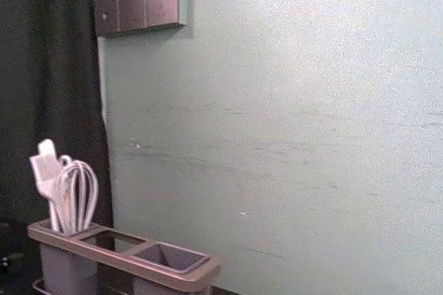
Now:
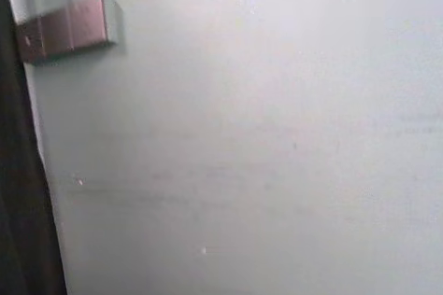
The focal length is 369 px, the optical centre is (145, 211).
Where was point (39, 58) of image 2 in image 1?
[113, 33]
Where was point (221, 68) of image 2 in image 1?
[277, 56]
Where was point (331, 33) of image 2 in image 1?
[378, 34]
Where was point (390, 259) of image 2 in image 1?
[402, 232]
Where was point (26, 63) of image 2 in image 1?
[99, 36]
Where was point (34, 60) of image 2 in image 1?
[107, 34]
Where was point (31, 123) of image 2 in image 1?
[98, 90]
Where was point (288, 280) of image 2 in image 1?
[313, 243]
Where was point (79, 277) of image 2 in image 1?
[127, 229]
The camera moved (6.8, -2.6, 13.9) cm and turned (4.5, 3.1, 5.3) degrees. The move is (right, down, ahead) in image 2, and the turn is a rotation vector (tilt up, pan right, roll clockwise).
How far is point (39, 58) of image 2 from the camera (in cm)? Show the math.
Match in image 1: (113, 33)
Lens distortion: small
With the camera's turn undone = (113, 33) rotated by (-4.5, -3.1, -5.3) degrees = (80, 71)
Disparity in x = 80 - 39 = 41 px
Pixels from centre = 80 - 145 = -65 px
Depth = (focal length · move right - pixels from centre · move ahead) / disparity = (369 · 6.8 - (-65) · 13.9) / 41 = (2509.2 - (-903.5)) / 41 = 3412.7 / 41 = 83.2 cm
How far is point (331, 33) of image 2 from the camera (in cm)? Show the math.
Match in image 1: (378, 34)
Lens distortion: small
With the camera's turn undone = (378, 34) rotated by (-4.5, -3.1, -5.3) degrees = (329, 55)
Disparity in y = 55 - 33 = 22 px
Pixels from centre = 55 - 211 = -156 px
Depth = (focal length · move down - pixels from centre · move ahead) / disparity = (369 · (-2.6) - (-156) · 13.9) / 22 = (-959.4 - (-2168.4)) / 22 = 1209 / 22 = 55.0 cm
